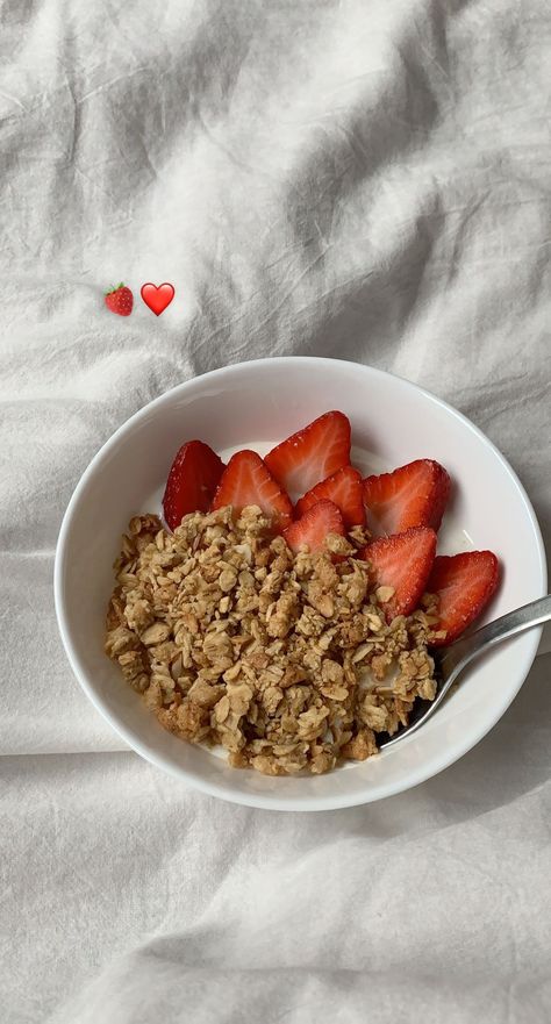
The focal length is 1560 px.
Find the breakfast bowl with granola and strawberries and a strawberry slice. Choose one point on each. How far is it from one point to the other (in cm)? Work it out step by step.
Breakfast bowl with granola and strawberries: at (293, 580), depth ≈ 49.9 cm
Strawberry slice: at (462, 589), depth ≈ 51.2 cm
Gap in the image plane ≈ 5.6 cm
Depth gap = 51.2 − 49.9 = 1.3 cm
Total distance = √(gap in the image plane² + depth gap²) = √(5.6² + 1.3²) = 5.7 cm
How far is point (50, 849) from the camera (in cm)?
52.3
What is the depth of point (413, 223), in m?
0.58
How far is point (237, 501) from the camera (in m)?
0.52
